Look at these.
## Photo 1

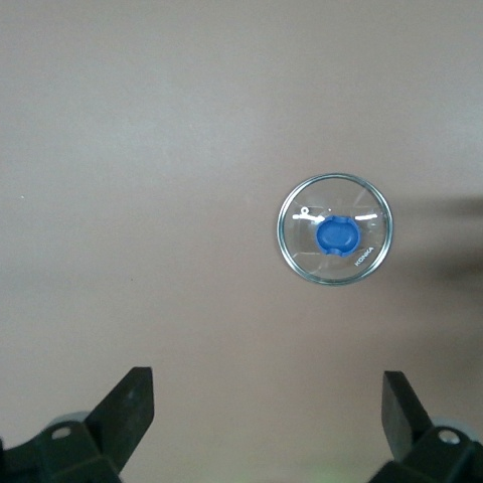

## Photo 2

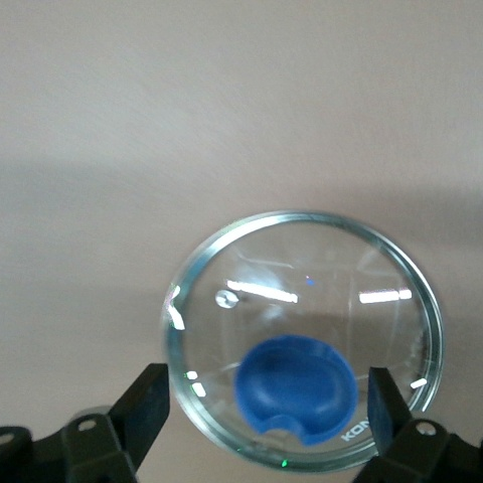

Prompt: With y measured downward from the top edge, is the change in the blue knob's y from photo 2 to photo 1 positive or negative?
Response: negative

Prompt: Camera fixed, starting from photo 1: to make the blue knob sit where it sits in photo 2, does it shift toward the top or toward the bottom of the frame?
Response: toward the bottom

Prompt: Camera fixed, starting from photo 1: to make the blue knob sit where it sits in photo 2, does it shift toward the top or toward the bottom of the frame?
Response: toward the bottom

